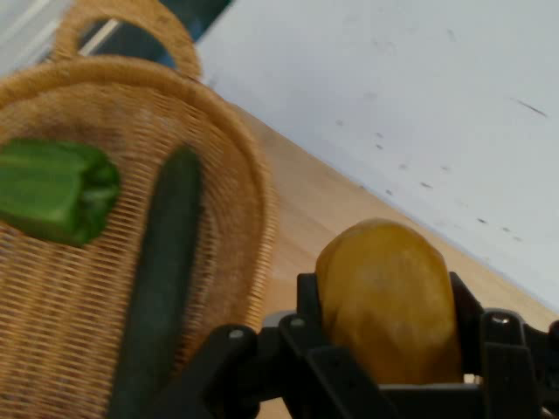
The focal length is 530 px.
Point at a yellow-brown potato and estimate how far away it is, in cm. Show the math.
Pixel: (389, 300)
Edge pixels: (322, 312), (453, 296)
Span in pixels = √((453 - 322)² + (312 - 296)²) = 132 px
True span ≈ 3.8 cm
Distance = focal length · true span / span in pixels = 530 · 3.8 / 132 = 15.3 cm
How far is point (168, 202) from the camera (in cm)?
37.2
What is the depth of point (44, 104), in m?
0.403
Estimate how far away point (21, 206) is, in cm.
35.0
